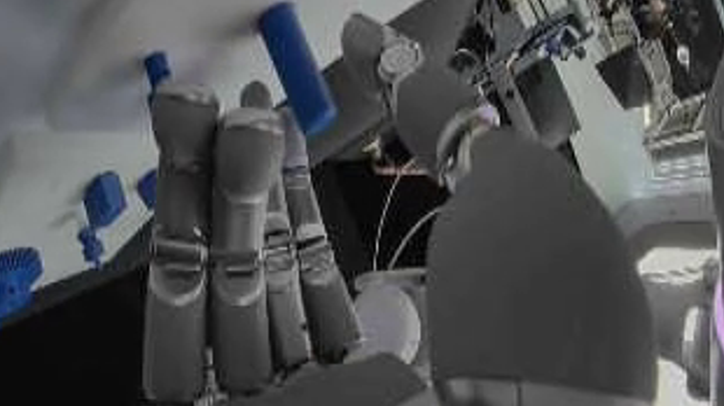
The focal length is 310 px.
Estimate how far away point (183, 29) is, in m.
0.093
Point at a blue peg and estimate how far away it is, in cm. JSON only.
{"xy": [297, 68], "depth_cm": 11.0}
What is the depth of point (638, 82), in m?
2.219
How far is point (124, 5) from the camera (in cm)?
6.8
